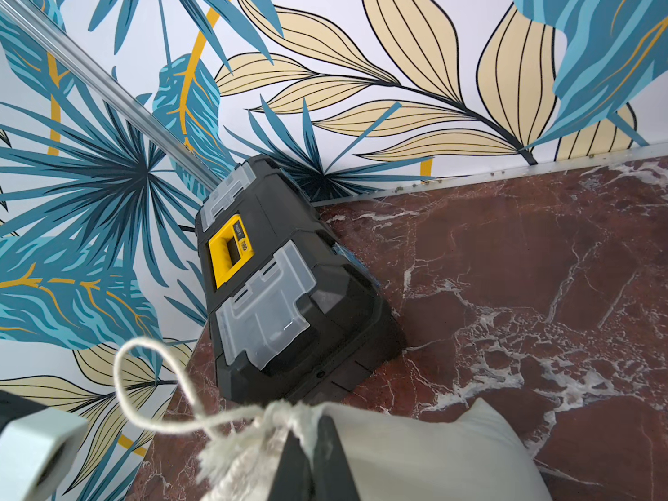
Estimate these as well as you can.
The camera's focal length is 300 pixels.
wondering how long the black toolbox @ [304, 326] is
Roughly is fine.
39 cm
